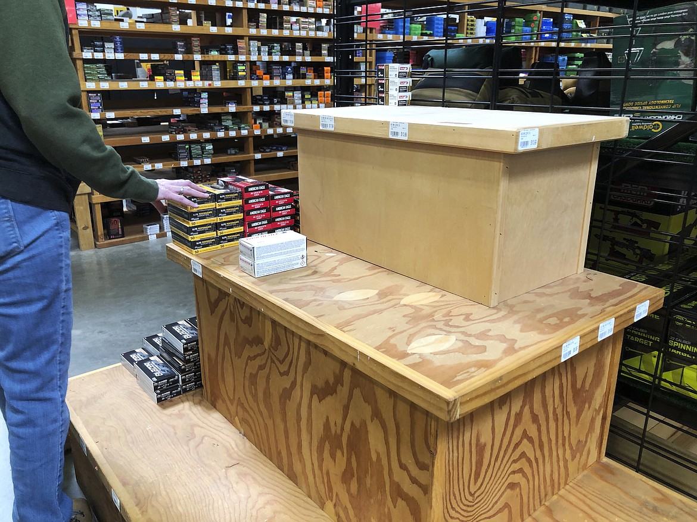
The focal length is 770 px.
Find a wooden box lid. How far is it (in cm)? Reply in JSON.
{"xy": [461, 127], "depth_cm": 168.7}
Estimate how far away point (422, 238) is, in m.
1.881
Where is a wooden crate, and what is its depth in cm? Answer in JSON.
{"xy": [454, 192], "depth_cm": 176.8}
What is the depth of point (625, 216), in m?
2.456
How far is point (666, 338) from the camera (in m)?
2.226
